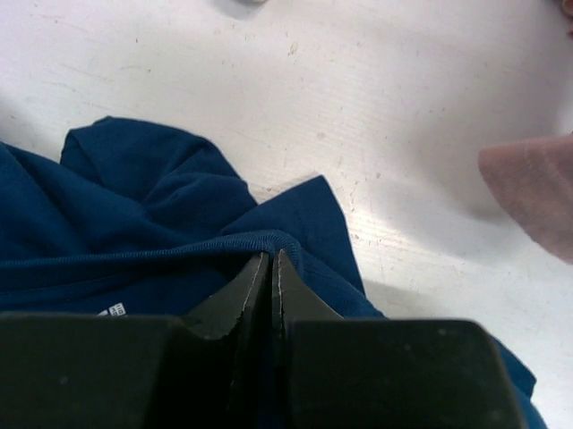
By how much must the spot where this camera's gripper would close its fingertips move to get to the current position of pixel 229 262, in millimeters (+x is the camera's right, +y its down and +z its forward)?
(-20, 3, 13)

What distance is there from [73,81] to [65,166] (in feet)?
0.169

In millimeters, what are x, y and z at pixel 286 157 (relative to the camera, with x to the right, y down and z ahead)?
(0, -36, 201)

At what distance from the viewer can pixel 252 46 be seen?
202 millimetres

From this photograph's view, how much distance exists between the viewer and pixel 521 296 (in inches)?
8.38

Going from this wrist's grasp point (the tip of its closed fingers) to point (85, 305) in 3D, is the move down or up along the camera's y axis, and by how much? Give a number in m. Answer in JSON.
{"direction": "down", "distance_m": 0.021}

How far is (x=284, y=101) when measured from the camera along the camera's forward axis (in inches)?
7.97

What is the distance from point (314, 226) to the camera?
186 millimetres

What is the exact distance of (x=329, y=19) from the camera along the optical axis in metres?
0.207

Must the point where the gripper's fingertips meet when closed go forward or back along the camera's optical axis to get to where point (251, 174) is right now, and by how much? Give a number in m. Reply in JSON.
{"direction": "forward", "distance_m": 0.050}

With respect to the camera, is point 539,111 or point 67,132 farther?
point 539,111

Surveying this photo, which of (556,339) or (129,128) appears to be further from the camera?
(556,339)

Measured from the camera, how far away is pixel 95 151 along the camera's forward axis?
0.571 ft

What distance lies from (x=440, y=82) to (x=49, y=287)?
0.773 feet

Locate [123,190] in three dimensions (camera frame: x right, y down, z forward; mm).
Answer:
(-81, -14, 173)

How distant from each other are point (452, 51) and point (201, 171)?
0.555ft

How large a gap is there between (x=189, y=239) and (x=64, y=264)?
5.3 cm

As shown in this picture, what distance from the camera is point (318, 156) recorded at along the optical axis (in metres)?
0.203

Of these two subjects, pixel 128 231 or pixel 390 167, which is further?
pixel 390 167

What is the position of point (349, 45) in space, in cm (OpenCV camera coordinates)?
(3.7, -10.4, 20.8)

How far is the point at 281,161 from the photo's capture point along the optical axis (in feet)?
0.659

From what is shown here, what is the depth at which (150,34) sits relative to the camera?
7.72 inches

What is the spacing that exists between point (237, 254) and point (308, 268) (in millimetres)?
36

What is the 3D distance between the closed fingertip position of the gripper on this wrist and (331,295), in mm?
38

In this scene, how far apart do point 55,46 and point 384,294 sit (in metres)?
0.231

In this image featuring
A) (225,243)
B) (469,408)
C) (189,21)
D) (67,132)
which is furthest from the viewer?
(189,21)

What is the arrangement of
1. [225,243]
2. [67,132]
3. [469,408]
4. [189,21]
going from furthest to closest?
[189,21], [67,132], [225,243], [469,408]
